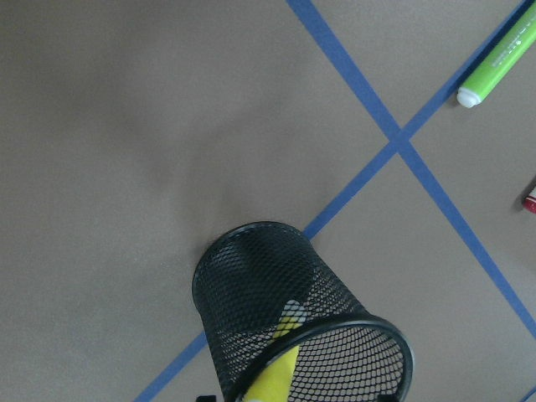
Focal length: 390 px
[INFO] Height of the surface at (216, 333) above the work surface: 5 cm
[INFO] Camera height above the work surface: 20 cm
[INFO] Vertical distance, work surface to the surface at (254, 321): 6 cm
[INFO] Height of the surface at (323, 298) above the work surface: 6 cm
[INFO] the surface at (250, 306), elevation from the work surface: 5 cm
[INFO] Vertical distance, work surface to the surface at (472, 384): 0 cm
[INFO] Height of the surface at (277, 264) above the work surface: 4 cm
